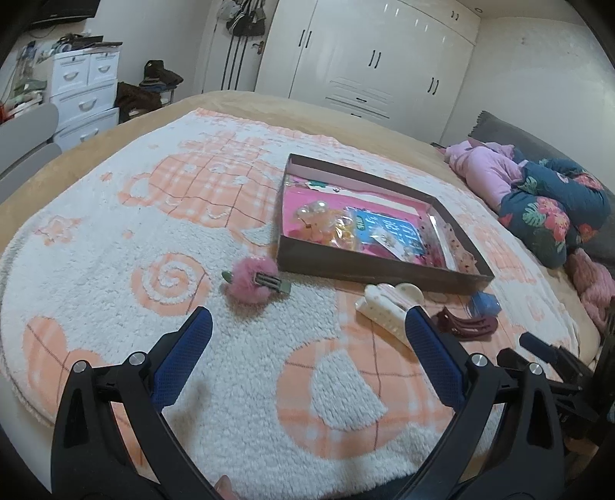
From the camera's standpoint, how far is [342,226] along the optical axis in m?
0.28

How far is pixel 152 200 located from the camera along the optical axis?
0.25m

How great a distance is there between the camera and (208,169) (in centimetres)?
33.5

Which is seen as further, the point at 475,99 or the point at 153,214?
the point at 475,99

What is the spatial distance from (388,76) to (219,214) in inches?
112.14

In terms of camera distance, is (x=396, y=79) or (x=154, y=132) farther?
(x=396, y=79)

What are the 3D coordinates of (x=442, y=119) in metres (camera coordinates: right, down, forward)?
(1.750, -1.621, 2.378)

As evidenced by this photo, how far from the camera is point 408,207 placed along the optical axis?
0.43 m

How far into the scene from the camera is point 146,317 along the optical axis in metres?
0.14

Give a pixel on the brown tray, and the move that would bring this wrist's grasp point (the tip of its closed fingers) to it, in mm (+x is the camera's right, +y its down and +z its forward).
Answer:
(369,265), offset (61, -14, 94)

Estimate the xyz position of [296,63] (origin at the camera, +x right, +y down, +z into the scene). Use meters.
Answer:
(-0.120, -1.996, 2.041)

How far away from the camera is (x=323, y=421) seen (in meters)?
0.12

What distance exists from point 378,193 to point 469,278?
0.23 m

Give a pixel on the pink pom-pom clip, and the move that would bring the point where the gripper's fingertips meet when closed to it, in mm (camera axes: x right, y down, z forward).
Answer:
(252, 282), offset (-39, -8, 36)

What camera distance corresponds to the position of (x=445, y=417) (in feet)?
0.43

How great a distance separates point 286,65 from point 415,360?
111.00 inches

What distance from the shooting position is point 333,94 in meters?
2.29

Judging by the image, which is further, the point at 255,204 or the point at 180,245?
the point at 255,204

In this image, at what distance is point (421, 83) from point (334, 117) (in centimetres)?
199.0
